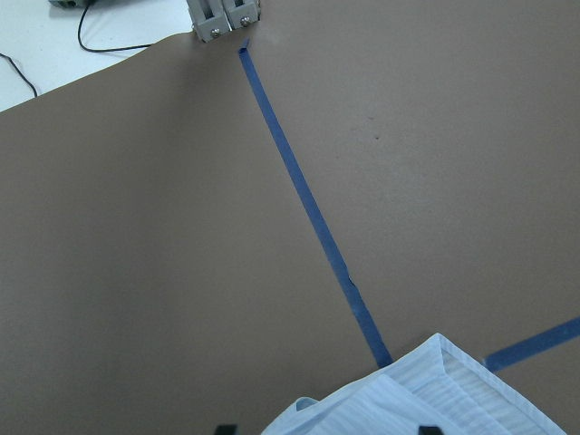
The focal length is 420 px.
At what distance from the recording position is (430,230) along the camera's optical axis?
0.30 metres

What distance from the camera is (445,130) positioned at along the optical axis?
0.34m

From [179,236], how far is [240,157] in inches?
3.32

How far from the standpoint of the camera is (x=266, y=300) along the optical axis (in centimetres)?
30.0

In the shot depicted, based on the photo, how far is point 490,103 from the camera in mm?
341

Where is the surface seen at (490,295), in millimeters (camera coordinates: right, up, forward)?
(130, -52, 274)

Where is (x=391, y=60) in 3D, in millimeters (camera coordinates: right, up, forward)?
(92, 142, 382)

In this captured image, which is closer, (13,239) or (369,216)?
(369,216)

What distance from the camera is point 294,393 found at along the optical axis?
0.884 ft

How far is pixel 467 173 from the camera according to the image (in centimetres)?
31.6

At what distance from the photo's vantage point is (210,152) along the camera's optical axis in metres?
0.37

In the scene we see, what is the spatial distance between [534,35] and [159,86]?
351 mm

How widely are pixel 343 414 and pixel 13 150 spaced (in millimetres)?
397

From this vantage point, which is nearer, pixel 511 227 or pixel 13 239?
pixel 511 227

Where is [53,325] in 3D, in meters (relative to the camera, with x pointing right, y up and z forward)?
(-0.183, -0.084, 0.322)

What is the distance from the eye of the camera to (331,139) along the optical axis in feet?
1.16

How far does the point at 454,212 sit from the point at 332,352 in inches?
5.23

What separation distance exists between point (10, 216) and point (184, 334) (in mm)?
214

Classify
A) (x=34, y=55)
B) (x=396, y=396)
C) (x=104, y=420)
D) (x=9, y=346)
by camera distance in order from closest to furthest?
(x=396, y=396) < (x=104, y=420) < (x=9, y=346) < (x=34, y=55)

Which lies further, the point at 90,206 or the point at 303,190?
the point at 90,206

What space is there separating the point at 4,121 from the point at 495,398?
1.671ft

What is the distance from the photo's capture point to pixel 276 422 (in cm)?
26.0

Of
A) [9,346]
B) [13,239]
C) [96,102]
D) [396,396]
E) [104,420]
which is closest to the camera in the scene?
[396,396]
